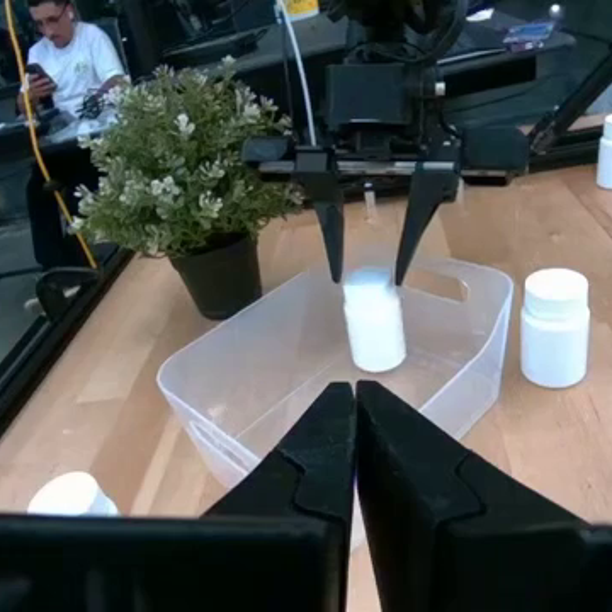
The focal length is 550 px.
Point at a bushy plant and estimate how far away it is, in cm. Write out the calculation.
Position in the image: (181, 196)
Edges: (174, 72), (189, 254)
Size in the image = sqrt((189 - 174)**2 + (254 - 72)**2) = 183 px
Physical size ~ 14.3 cm
Distance from the camera = focal length * physical size / size in the image = 550 * 14.3 / 183 = 43.0 cm
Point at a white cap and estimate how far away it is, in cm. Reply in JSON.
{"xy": [558, 288], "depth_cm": 33.4}
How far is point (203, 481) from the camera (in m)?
0.35
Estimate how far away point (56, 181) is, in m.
1.89
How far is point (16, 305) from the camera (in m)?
2.65
